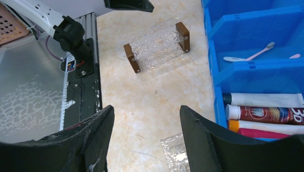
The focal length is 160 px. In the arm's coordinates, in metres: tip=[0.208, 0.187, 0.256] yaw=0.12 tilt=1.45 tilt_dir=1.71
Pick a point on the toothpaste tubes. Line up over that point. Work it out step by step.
Toothpaste tubes: at (264, 109)
Where the gripper would land: (171, 154)
Offset right in the picture ≈ 0.206 m
Offset up in the picture ≈ 0.073 m
Picture right, in the arm's axes = (cos(yaw), sin(yaw)) = (cos(0.12), sin(0.12)) = (0.993, 0.120)
Picture up, in the arm's axes = (-sin(yaw), cos(yaw)) = (-0.120, 0.993)
Move = offset right × picture right + offset up × picture up = 0.206 × (0.993, 0.120) + 0.073 × (-0.120, 0.993) = (0.196, 0.097) m
Target = tip + move = (0.208, 0.187) + (0.196, 0.097) = (0.404, 0.284) m
Distance to move = √(0.196² + 0.097²) = 0.219 m
Already lined up (within 0.02 m)? 0.219 ≥ 0.02, so no
